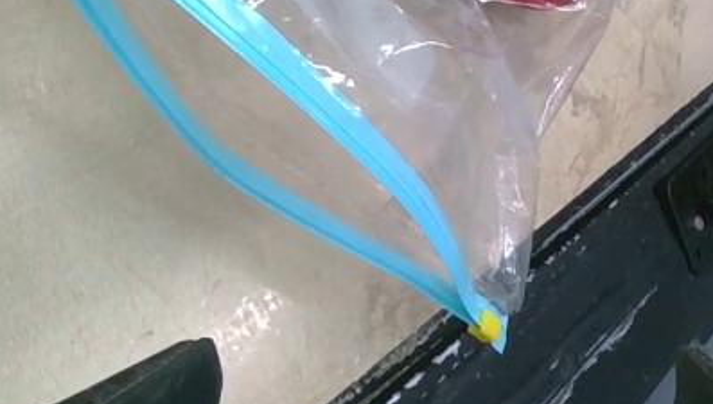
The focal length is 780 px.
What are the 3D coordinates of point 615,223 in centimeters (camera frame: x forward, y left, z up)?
(44.2, -15.4, -1.3)

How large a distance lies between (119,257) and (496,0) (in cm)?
22.0

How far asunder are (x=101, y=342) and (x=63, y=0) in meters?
0.112

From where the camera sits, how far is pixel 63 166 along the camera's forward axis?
26.6 cm

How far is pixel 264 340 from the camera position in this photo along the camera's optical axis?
30.2 centimetres

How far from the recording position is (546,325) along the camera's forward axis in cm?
39.5

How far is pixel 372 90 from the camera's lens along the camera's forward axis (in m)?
0.343

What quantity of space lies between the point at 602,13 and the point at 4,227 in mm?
353

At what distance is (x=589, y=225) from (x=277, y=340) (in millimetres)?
207

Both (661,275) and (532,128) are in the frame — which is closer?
(532,128)

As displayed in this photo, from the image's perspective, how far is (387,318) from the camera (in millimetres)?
338

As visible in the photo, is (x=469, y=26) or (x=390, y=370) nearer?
(x=390, y=370)

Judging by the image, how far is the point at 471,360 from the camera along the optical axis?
36.1 cm

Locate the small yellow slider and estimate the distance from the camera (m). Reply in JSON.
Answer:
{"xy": [487, 325], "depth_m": 0.313}

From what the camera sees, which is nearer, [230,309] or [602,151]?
[230,309]

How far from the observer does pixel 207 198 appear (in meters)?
0.294

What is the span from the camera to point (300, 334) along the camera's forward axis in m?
0.311

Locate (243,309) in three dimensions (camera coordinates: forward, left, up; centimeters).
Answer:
(29.8, 4.1, -4.0)
